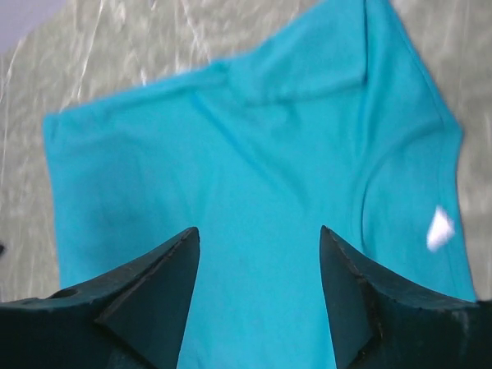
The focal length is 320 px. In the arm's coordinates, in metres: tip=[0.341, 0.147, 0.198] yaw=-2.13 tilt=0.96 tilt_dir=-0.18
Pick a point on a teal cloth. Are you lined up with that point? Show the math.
Teal cloth: at (325, 126)
Where the gripper would land if lowered vertically: (355, 214)
Error right in the image ≈ -0.029 m
Error up in the image ≈ 0.087 m
Image right, in the arm's axes = (cos(yaw), sin(yaw)) = (cos(-2.13), sin(-2.13)) = (-0.531, -0.848)
Image up, in the arm's axes = (-sin(yaw), cos(yaw)) = (0.848, -0.531)
Move = error right × image right + error up × image up = -0.029 × (-0.531, -0.848) + 0.087 × (0.848, -0.531) = (0.089, -0.022) m
New position = tip + move = (0.341, 0.147) + (0.089, -0.022) = (0.430, 0.125) m
Distance to move = √(0.089² + (-0.022)²) = 0.092 m
Lined up (within 0.02 m)? 0.092 ≥ 0.02, so no
